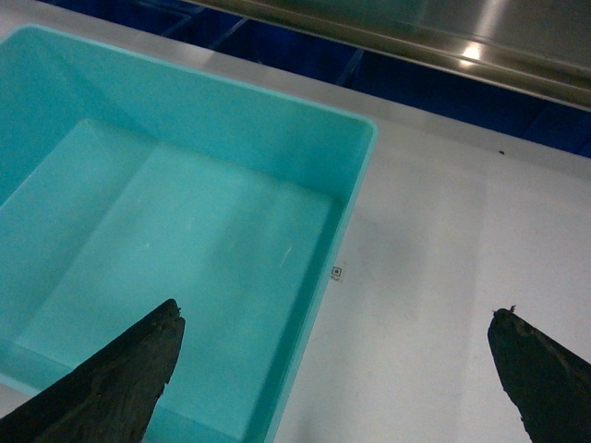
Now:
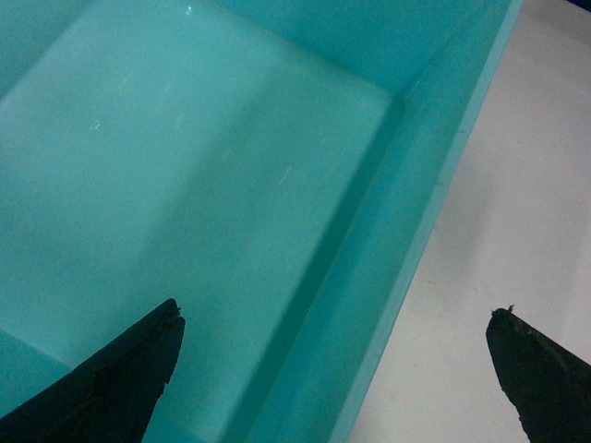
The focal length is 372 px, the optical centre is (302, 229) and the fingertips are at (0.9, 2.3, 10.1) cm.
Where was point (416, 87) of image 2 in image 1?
[346, 191]
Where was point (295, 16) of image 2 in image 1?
[273, 160]
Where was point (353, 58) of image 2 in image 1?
[307, 180]
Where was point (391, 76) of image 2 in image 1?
[331, 187]
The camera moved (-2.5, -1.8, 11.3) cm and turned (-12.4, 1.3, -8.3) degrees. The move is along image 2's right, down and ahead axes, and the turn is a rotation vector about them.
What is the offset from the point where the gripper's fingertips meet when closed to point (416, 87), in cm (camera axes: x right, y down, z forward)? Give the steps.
In image 1: (346, 191)
Lens distortion: small
With the camera's turn undone = (346, 191) rotated by (12.4, -1.3, 8.3) degrees = (350, 114)
Disparity in x = 350 − 416 = -66 px
Pixels from centre = 350 − 302 = 48 px
Depth = (focal length × move right − pixels from centre × move ahead) ÷ disparity = (372 × (-2.5) − 48 × 11.3) ÷ (-66) = (-930 − 542.4) ÷ (-66) = -1472.4 ÷ (-66) = 22.3 cm
Right of the camera = (x − centre x) × depth ÷ focal length = (416 − 302) × 22.3 ÷ 372 = 6.8 cm
Down from the camera = (y − centre y) × depth ÷ focal length = (87 − 229) × 22.3 ÷ 372 = -8.5 cm
Offset = (right, down, depth) − fingertips = (6.8, -8.5, 22.3) − (0.9, 2.3, 10.1) = (5.9, -10.8, 12.2) cm
Between the fingers? no
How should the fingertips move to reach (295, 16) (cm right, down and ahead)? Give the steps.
In image 1: (273, 160)
Lens distortion: small
With the camera's turn undone = (273, 160) rotated by (12.4, -1.3, 8.3) degrees = (279, 67)
Disparity in y = 67 − 16 = 51 px
Pixels from centre = 67 − 229 = -162 px
Depth = (focal length × move down − pixels from centre × move ahead) ÷ disparity = (372 × (-1.8) − (-162) × 11.3) ÷ 51 = (-669.6 − (-1830.6)) ÷ 51 = 1161 ÷ 51 = 22.8 cm
Right of the camera ≈ -0.5 cm
Down from the camera ≈ -13.3 cm
Offset = (right, down, depth) − fingertips = (-0.5, -13.3, 22.8) − (0.9, 2.3, 10.1) = (-1.4, -15.6, 12.7) cm
Between the fingers? no
